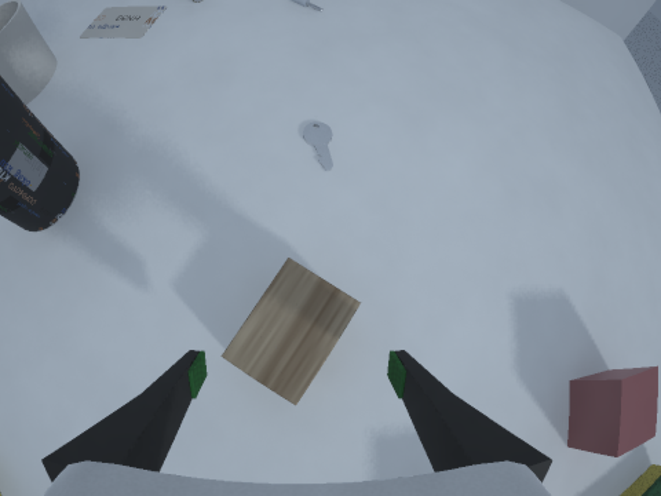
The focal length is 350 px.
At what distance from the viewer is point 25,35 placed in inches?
6.83

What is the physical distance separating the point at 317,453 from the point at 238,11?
0.360 metres

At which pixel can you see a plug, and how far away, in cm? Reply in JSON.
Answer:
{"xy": [307, 4], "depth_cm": 27.2}

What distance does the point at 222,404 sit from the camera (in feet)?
0.568

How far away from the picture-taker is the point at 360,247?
21.0 centimetres

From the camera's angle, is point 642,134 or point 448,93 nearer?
point 448,93

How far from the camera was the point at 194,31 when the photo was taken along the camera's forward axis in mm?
255

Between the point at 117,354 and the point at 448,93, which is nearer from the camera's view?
the point at 117,354

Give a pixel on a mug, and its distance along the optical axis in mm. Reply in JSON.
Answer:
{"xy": [11, 48], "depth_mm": 166}

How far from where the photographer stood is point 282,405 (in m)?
0.177

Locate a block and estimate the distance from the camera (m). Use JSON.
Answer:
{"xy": [291, 331], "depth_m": 0.161}

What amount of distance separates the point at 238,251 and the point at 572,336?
0.242 meters

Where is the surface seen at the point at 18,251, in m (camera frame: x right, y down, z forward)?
(-0.224, 0.003, 0.179)

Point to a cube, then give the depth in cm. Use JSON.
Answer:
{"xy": [613, 411], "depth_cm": 15.2}

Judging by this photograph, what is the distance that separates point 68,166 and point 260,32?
0.636 feet

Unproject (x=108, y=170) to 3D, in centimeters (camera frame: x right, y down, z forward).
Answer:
(-15.6, -5.6, 20.6)

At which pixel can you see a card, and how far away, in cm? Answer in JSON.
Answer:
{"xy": [123, 22], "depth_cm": 25.4}

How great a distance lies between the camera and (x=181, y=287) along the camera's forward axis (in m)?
0.190

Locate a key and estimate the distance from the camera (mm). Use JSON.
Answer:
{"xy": [320, 142], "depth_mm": 226}

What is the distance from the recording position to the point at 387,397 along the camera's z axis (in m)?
0.185

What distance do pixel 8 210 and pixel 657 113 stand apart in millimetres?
732

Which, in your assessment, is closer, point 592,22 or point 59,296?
point 59,296

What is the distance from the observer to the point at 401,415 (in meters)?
0.183
